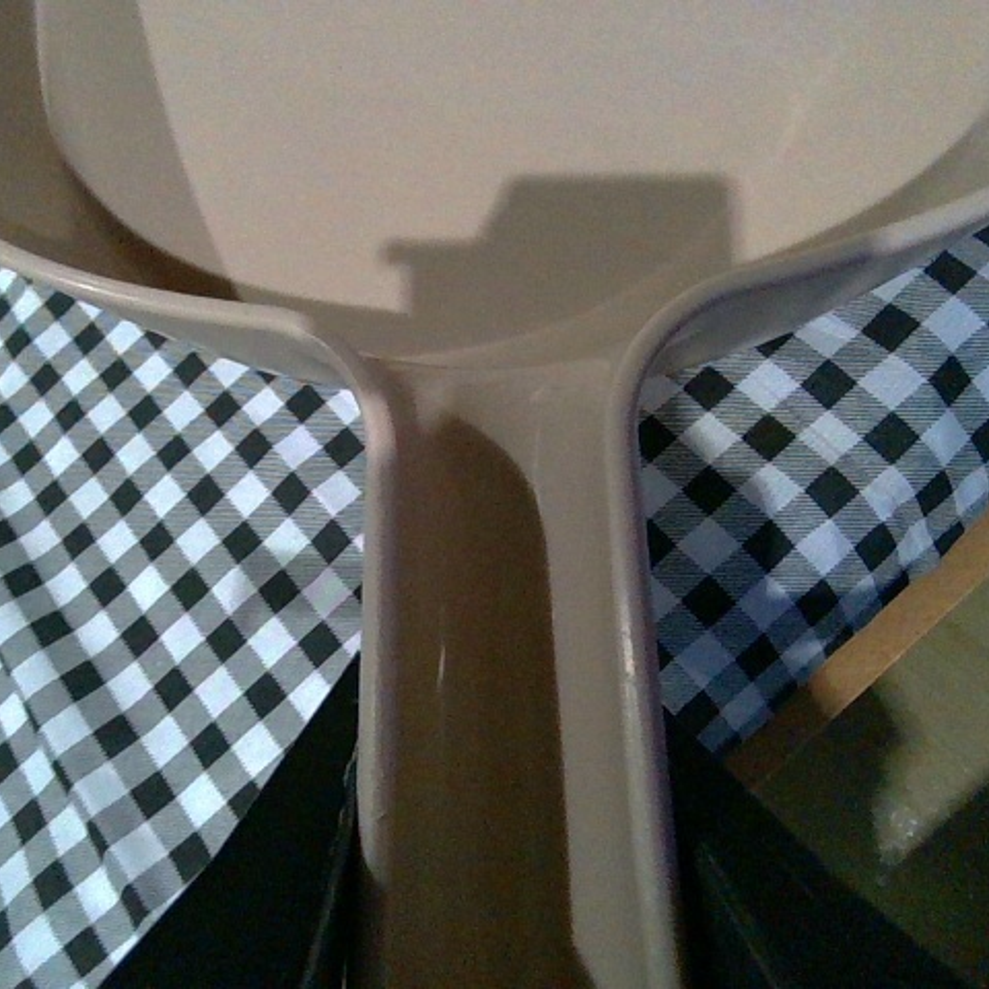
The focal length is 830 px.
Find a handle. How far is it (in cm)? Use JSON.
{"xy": [547, 835], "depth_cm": 8.3}
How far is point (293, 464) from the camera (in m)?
0.255
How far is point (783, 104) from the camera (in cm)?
15.9
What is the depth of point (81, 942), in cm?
22.3
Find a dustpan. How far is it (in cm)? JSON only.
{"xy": [483, 217], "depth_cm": 16.4}
